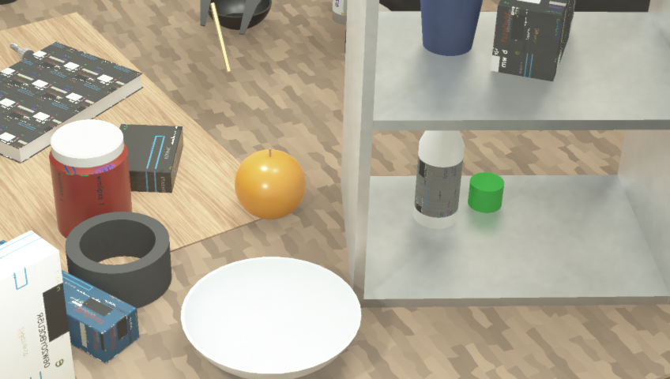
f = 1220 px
Input: how far away is the bottle @ (438, 178) from the camera in this shot
Report lengths in feet.
Output: Approximately 4.2 ft
Input: Of the bowl @ (271, 317) and the surface at (51, 63), which has the smaller depth?
Output: The bowl @ (271, 317)
Input: Please tell me the depth of the bolt @ (21, 51) as seen from the camera. Report lengths in feet.
Output: Approximately 5.3 ft
Input: Say the depth of the surface at (36, 302). Report lengths in feet.
Output: Approximately 3.4 ft
Input: Of the two, the surface at (257, 124) and the surface at (417, 270), which is closest to the camera?
Output: The surface at (417, 270)
Input: What's the 3D distance the bottle @ (438, 178) to the bolt @ (21, 51), in feet?
Output: Approximately 2.1 ft
Input: the surface at (428, 258) further than 2.5 ft from cam
Reply YES or NO.
Output: YES
